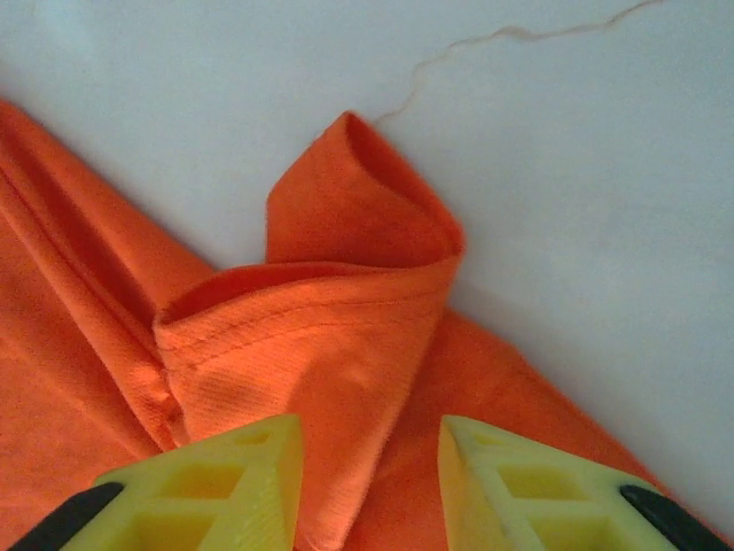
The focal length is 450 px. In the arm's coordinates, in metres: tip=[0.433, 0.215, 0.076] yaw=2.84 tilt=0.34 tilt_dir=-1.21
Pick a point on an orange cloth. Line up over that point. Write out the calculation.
Orange cloth: pixel (139, 352)
Where the gripper would land: (393, 379)
Gap right in the picture ≈ -0.091 m
Gap up in the picture ≈ -0.005 m (as if seen from straight overhead; perspective puts the point's pixel above the landing spot)
Picture right, in the arm's axes = (cos(yaw), sin(yaw)) = (cos(2.84), sin(2.84)) = (-0.955, 0.297)
Picture up, in the arm's axes = (-sin(yaw), cos(yaw)) = (-0.297, -0.955)
Move = gap right × picture right + gap up × picture up = -0.091 × (-0.955, 0.297) + (-0.005) × (-0.297, -0.955) = (0.088, -0.022) m
Target = tip + move = (0.433, 0.215) + (0.088, -0.022) = (0.521, 0.193) m
Length of the move = √(0.088² + (-0.022)²) = 0.091 m
Lined up before the move (within 0.02 m)? 0.091 ≥ 0.02, so no
